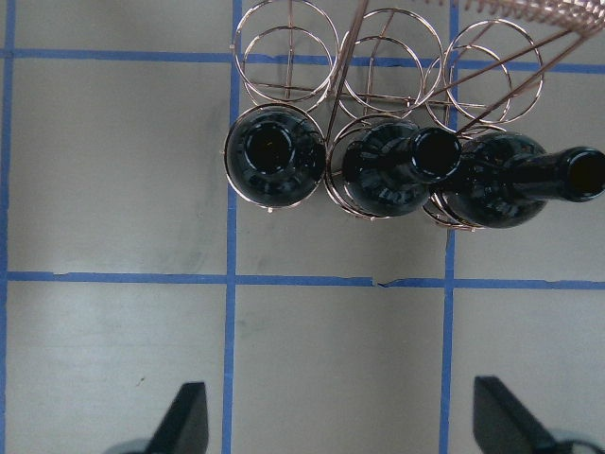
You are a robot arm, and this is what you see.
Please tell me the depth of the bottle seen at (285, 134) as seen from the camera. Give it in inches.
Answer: approximately 8.8 in
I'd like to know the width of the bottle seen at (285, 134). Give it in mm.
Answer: approximately 77 mm
